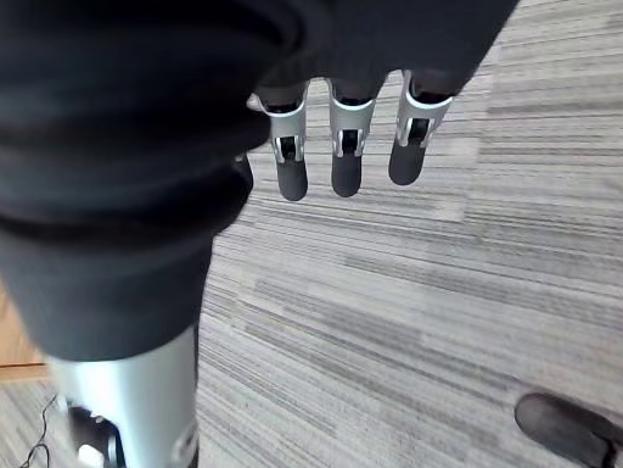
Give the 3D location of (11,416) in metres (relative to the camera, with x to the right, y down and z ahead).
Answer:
(-1.164, 0.706, 1.396)

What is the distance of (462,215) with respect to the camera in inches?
24.26

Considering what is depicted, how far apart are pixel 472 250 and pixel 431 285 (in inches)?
3.17

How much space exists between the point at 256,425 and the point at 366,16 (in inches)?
30.84

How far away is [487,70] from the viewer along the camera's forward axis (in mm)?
650

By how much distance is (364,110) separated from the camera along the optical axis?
0.489 feet

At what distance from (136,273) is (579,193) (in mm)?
627

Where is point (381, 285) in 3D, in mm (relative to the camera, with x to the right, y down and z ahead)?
(118, 88, 655)

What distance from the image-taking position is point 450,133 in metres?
0.654

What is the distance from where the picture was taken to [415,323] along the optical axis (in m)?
0.611

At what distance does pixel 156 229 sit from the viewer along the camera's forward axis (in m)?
0.058

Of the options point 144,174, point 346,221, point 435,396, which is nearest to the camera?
point 144,174

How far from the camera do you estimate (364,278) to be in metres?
0.673

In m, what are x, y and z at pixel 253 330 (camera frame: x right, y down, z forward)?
(-0.121, 0.202, 0.785)

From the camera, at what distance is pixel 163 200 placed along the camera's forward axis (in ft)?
0.195

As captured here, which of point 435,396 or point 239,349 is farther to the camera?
point 239,349

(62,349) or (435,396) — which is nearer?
(62,349)

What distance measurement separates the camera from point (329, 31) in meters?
0.069

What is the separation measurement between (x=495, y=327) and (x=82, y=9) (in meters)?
0.610

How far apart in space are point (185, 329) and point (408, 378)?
0.592 m

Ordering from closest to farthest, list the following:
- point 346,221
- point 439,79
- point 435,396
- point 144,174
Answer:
point 144,174 < point 439,79 < point 435,396 < point 346,221

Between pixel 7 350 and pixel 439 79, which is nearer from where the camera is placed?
pixel 439 79

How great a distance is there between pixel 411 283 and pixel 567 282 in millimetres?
204
